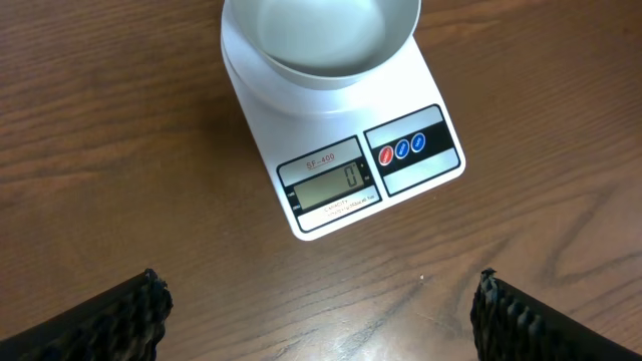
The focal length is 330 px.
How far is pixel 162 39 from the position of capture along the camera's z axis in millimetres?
271

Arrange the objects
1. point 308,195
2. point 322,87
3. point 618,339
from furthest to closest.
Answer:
point 618,339
point 308,195
point 322,87

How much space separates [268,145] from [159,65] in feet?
0.392

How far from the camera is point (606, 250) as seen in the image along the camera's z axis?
0.282 m

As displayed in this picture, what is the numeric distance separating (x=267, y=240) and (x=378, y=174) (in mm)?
101

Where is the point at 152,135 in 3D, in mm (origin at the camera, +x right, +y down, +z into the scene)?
(-137, -36, 260)

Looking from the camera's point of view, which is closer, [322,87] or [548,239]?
[322,87]

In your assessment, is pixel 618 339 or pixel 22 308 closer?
pixel 22 308

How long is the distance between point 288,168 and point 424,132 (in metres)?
0.112

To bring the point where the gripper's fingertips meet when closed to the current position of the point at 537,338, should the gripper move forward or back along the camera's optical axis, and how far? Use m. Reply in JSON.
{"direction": "back", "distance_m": 0.024}

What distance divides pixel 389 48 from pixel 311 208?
0.407ft

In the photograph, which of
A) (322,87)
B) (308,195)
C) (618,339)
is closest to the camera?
(322,87)

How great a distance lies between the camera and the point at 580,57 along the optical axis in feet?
1.006

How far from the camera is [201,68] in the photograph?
27.1cm

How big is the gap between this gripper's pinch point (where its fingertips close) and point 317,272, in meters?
0.165

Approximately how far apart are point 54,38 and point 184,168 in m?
0.153

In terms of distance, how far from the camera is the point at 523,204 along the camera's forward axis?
280mm

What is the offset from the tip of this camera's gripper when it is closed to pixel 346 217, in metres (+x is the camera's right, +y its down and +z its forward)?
(0.018, -0.006, 0.154)

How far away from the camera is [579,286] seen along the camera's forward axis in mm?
275

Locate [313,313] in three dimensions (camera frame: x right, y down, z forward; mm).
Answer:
(-8, 102, 251)

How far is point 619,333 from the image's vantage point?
0.272 meters

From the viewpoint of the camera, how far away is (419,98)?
0.261 meters

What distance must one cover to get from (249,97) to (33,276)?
0.206m

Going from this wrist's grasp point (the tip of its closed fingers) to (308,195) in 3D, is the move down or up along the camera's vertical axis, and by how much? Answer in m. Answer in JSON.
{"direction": "up", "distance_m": 0.023}

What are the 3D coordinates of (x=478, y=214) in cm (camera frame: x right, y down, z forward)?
(13.2, 2.8, 27.5)

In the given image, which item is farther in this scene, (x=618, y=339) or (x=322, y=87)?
(x=618, y=339)

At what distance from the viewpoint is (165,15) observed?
27.5cm
